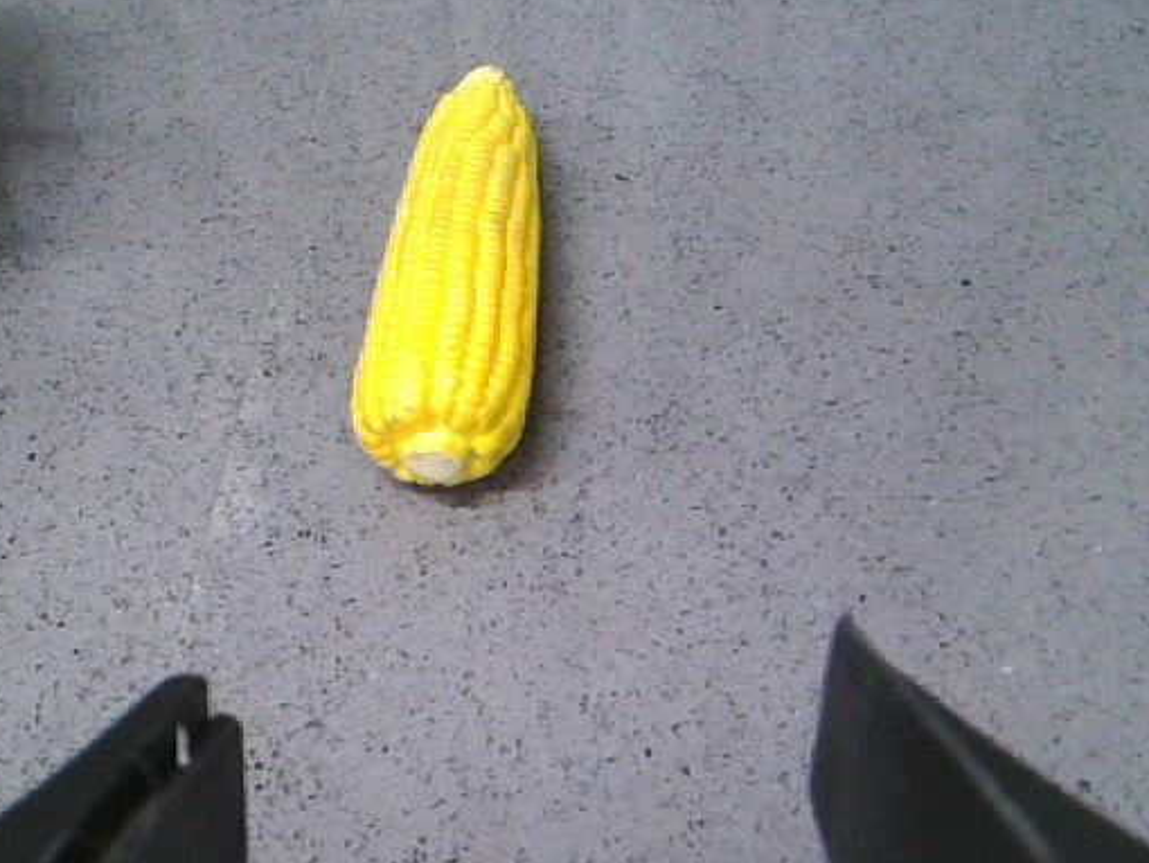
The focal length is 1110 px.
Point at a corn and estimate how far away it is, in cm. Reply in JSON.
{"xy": [449, 345], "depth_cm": 30.7}
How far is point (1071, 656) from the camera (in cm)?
29.0
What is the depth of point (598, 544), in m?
0.318
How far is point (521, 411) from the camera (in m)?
0.317
